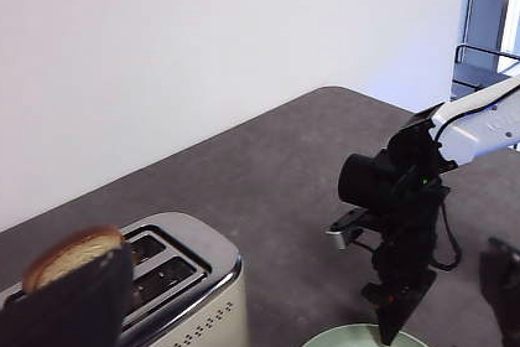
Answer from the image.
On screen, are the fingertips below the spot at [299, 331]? No.
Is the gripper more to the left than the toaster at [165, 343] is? No.
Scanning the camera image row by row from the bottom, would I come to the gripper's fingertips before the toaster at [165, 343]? No.
